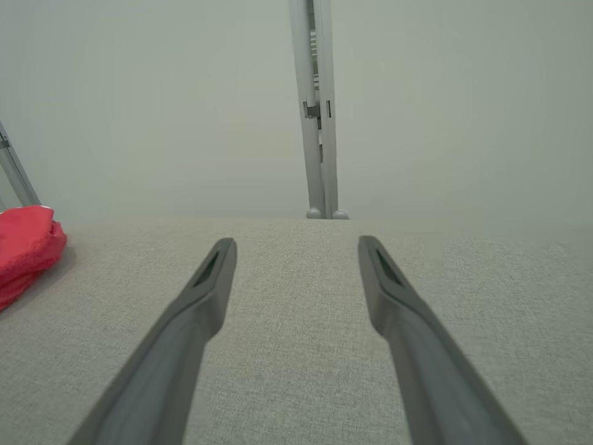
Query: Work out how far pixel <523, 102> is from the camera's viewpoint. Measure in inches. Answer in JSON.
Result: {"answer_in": 23.1}
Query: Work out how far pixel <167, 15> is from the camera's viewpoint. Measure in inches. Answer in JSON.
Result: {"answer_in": 26.2}
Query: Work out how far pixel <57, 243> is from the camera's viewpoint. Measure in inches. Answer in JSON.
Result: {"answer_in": 15.3}
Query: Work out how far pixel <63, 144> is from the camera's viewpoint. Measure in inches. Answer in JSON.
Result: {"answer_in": 35.8}
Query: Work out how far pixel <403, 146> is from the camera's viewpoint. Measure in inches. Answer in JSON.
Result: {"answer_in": 26.5}
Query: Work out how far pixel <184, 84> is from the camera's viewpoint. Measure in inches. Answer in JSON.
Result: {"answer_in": 28.8}
